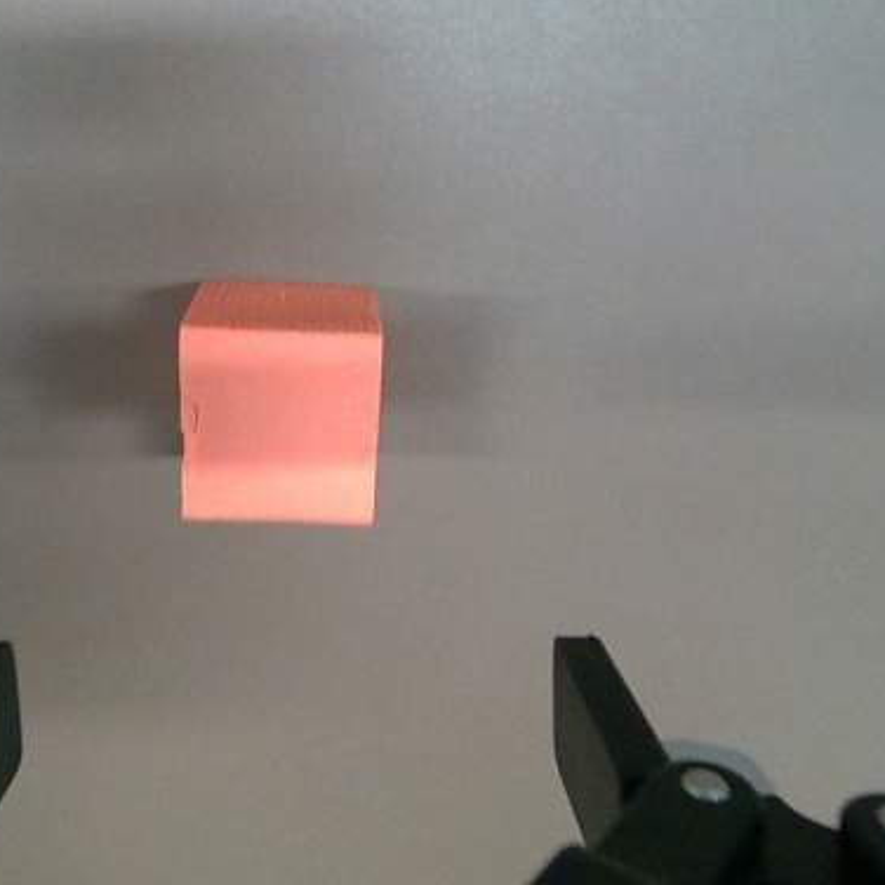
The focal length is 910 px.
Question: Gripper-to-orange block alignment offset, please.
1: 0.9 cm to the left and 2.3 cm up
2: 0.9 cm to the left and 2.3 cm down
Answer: 1

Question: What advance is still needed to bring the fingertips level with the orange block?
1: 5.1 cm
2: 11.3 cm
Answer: 2

